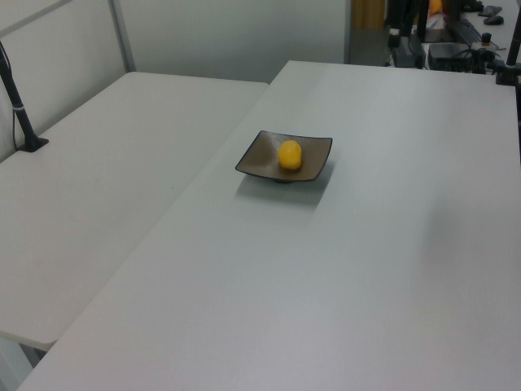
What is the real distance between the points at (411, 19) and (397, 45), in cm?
9.8
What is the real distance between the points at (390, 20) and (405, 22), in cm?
11.8
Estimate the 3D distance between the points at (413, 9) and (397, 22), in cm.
10.1
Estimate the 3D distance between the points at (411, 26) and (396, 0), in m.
0.132
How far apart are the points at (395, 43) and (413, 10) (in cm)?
9.9
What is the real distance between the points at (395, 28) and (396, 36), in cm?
1.6
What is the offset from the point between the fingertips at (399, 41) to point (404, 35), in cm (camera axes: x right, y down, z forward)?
1.9, -2.2, 3.2
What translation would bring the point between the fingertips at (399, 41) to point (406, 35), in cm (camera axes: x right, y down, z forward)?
2.4, -2.1, 3.0
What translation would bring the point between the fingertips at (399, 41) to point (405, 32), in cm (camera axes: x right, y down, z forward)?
2.2, -2.6, 2.8
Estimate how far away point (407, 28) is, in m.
1.037
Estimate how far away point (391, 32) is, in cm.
96.0
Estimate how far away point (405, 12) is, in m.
0.945
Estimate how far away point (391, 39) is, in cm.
96.5
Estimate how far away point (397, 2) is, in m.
0.916
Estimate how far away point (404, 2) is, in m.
0.913
